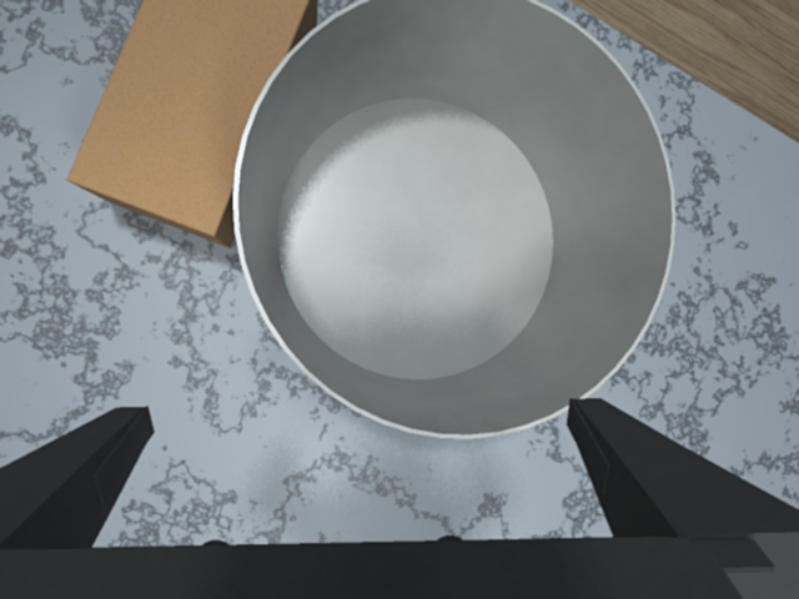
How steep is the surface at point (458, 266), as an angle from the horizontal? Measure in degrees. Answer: 0 degrees.
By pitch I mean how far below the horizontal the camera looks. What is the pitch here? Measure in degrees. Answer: 80 degrees.
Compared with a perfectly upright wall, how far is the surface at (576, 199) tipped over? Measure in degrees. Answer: 9 degrees.
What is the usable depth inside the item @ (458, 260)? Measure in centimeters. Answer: 11.2 cm.
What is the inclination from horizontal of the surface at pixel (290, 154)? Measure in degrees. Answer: 80 degrees.
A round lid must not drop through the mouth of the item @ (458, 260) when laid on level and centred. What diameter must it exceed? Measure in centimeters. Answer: 21.9 cm.
